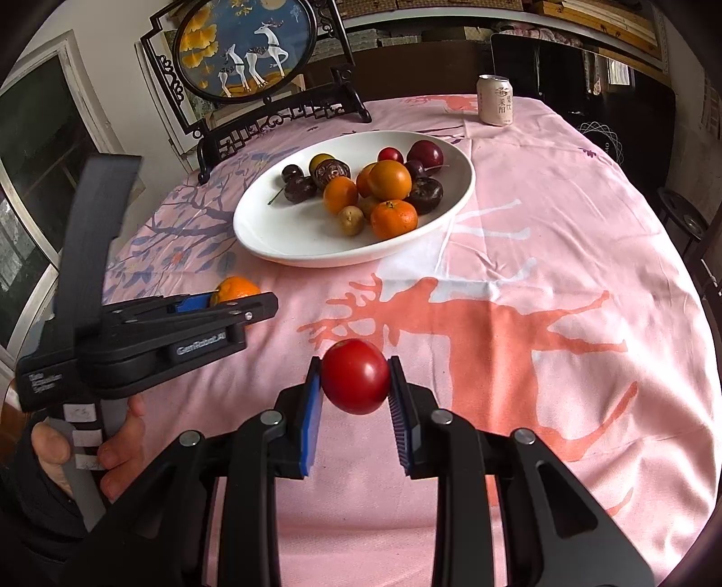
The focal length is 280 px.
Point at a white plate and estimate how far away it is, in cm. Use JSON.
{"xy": [287, 233], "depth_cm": 27.4}
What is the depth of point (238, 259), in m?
0.28
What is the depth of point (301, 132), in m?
0.53
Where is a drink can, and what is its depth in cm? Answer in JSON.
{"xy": [495, 92], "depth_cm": 32.5}
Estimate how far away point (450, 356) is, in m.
0.16
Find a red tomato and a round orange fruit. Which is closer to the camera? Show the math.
Red tomato: at (354, 370), depth ≈ 10.4 cm
Round orange fruit: at (395, 216), depth ≈ 20.7 cm
Depths: 10.4 < 20.7
Closer: red tomato
